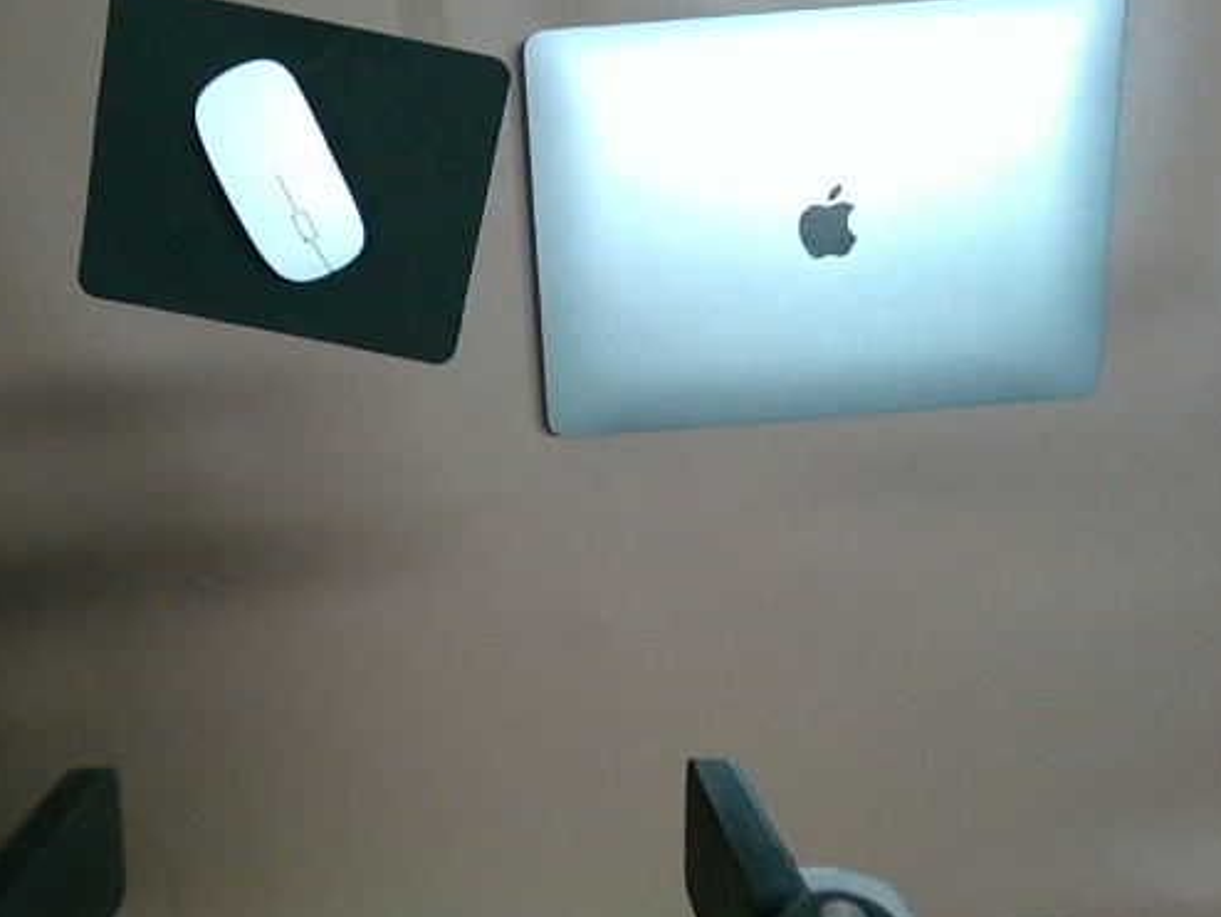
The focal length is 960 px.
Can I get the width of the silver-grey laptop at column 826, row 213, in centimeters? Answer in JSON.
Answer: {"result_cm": 20.9}
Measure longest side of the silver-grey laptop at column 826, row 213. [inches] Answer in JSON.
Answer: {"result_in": 11.8}
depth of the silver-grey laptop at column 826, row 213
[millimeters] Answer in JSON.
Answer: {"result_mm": 499}
